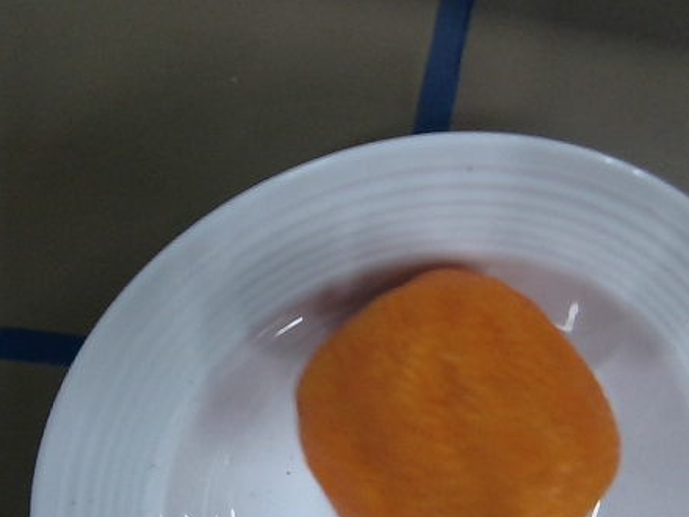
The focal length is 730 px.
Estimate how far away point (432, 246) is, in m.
0.18
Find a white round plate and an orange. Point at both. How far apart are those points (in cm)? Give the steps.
White round plate: at (173, 478), depth ≈ 19.9 cm
Orange: at (461, 439), depth ≈ 17.0 cm
Offset across the image ≈ 7.4 cm
Depth offset = 19.9 - 17.0 = 2.9 cm
Straight-line distance = √(offset across the image² + depth offset²) = √(7.4² + 2.9²) = 7.9 cm
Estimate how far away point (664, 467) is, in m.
0.22
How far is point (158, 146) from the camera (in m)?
0.19
